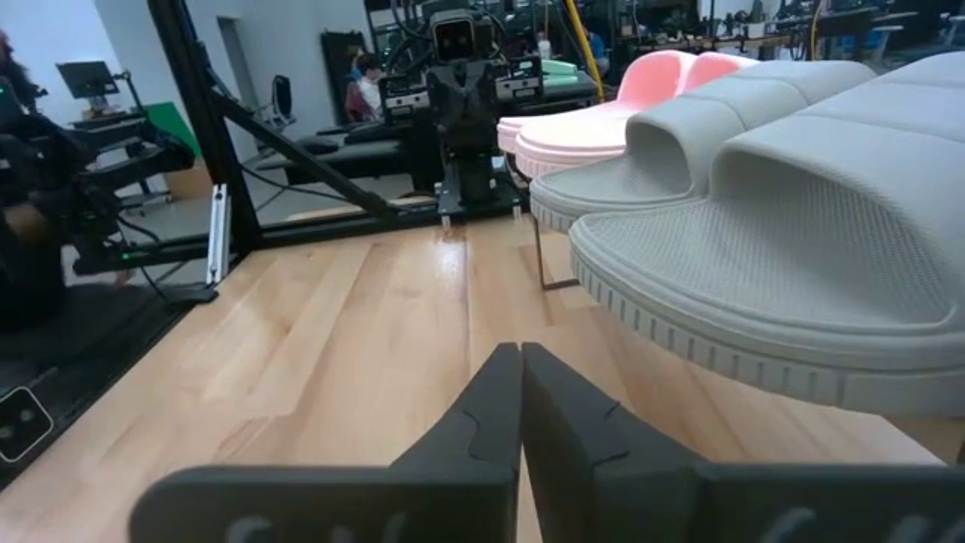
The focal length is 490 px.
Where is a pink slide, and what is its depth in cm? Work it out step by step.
Position in the image: (578, 138)
Endpoints: (519, 170), (721, 54)
Apparent size = √((721 - 519)² + (170 - 54)²) = 233 px
Physical size ≈ 15.3 cm
Distance = focal length · physical size / apparent size = 490 · 15.3 / 233 = 32.2 cm
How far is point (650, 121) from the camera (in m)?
0.218
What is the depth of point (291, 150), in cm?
69.0
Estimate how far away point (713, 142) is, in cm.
18.2
